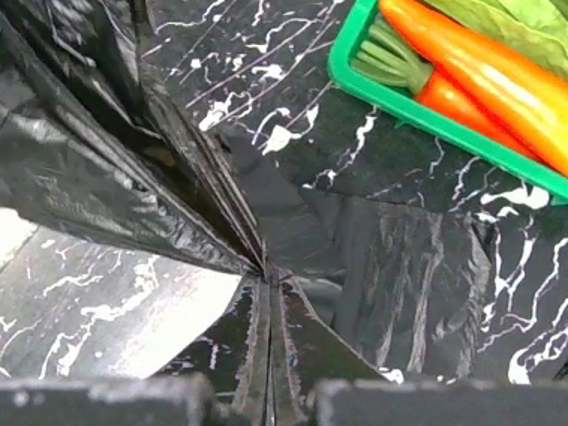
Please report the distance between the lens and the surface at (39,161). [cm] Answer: 15.0 centimetres
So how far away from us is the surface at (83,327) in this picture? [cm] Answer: 41.7 centimetres
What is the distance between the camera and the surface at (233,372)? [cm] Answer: 8.2 centimetres
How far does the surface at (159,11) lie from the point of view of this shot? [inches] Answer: 16.5 inches
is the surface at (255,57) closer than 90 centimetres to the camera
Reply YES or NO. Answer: YES
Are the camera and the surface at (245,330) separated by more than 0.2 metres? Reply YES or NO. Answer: NO
